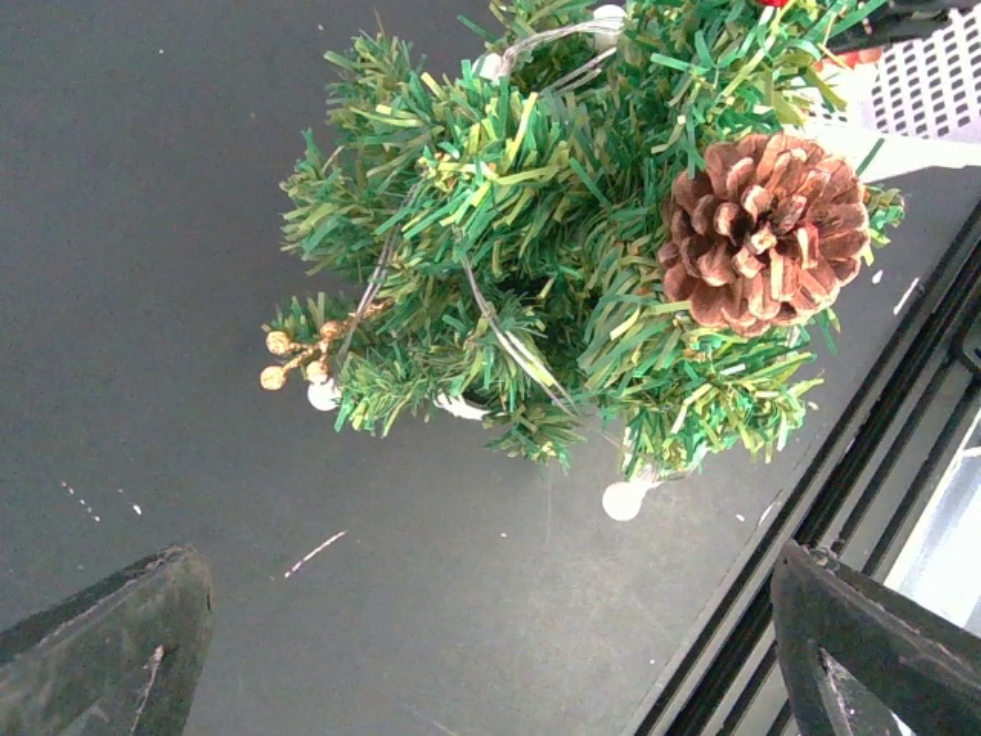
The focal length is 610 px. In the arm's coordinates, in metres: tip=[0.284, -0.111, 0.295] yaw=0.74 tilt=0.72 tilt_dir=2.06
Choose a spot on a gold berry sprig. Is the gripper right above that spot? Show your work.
Gold berry sprig: at (299, 358)
Spot straight below the gripper: (399, 540)
Error right in the picture ≈ -0.048 m
Error up in the picture ≈ 0.068 m
Picture right, in the arm's axes = (cos(yaw), sin(yaw)) = (cos(0.74), sin(0.74)) = (0.738, 0.674)
Picture up, in the arm's axes = (-sin(yaw), cos(yaw)) = (-0.674, 0.738)
Move = error right · picture right + error up · picture up = -0.048 · (0.738, 0.674) + 0.068 · (-0.674, 0.738) = (-0.081, 0.018) m
Goal = tip + move = (0.284, -0.111) + (-0.081, 0.018) = (0.203, -0.093) m
Distance to move = √((-0.081)² + 0.018²) = 0.083 m
Lined up (within 0.02 m)? 0.083 ≥ 0.02, so no
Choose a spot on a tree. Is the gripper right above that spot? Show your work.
Tree: at (566, 261)
Spot straight below the gripper: (399, 540)
Error right in the picture ≈ 0.043 m
Error up in the picture ≈ 0.098 m
Picture right, in the arm's axes = (cos(yaw), sin(yaw)) = (cos(0.74), sin(0.74)) = (0.738, 0.674)
Picture up, in the arm's axes = (-sin(yaw), cos(yaw)) = (-0.674, 0.738)
Move = error right · picture right + error up · picture up = 0.043 · (0.738, 0.674) + 0.098 · (-0.674, 0.738) = (-0.034, 0.101) m
Goal = tip + move = (0.284, -0.111) + (-0.034, 0.101) = (0.250, -0.010) m
Distance to move = √((-0.034)² + 0.101²) = 0.107 m
Lined up (within 0.02 m)? 0.107 ≥ 0.02, so no
